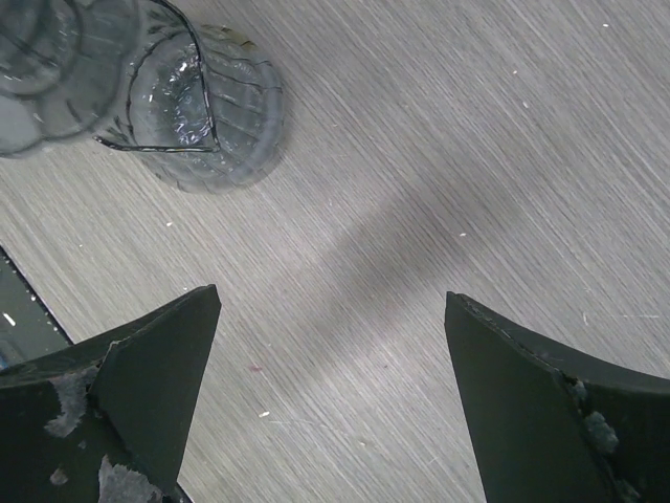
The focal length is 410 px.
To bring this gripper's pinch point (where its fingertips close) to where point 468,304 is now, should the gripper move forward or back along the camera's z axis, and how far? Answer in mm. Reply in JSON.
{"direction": "back", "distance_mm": 23}

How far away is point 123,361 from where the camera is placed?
3.36 inches

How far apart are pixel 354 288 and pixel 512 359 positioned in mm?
196

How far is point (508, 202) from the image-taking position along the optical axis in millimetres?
266

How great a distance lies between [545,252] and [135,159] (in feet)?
0.975

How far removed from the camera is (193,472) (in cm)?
31.9

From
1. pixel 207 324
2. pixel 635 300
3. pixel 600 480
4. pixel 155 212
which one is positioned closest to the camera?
pixel 600 480

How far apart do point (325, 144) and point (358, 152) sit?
0.079ft

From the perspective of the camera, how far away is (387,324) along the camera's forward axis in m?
0.285

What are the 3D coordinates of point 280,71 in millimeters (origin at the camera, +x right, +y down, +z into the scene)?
(-39, -124, 282)

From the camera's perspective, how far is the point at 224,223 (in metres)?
0.298

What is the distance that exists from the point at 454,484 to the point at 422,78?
0.280m

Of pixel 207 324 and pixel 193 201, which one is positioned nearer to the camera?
pixel 207 324

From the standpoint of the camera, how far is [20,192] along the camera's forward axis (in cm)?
32.3

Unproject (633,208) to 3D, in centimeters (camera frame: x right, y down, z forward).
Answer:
(18.6, -2.7, 25.4)

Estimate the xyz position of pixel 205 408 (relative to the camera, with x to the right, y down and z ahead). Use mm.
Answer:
(-100, 120, 312)

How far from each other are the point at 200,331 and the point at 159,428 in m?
0.036

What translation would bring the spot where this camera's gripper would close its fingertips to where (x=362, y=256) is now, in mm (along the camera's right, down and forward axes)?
(21, -14, 135)

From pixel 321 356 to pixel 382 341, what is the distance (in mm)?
45

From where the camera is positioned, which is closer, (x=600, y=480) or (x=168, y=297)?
(x=600, y=480)

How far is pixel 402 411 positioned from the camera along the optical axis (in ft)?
0.946

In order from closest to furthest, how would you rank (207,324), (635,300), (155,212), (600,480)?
(600,480), (207,324), (635,300), (155,212)

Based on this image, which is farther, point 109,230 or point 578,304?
point 109,230

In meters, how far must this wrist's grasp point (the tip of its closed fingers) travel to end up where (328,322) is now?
0.146

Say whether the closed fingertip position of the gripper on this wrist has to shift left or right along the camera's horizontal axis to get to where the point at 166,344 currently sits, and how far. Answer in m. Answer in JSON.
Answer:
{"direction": "left", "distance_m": 0.042}

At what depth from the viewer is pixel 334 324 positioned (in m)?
0.291

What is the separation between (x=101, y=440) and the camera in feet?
0.255
